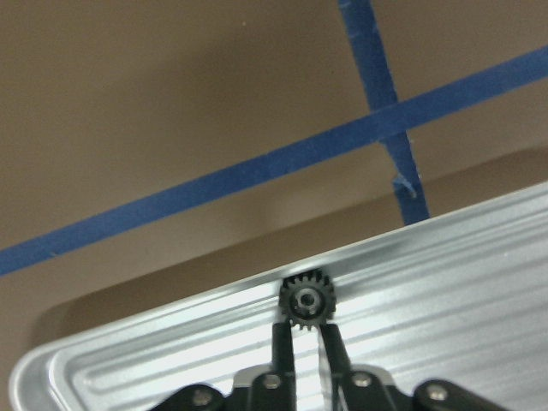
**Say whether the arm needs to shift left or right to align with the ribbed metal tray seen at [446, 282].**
Right, judging by the image.

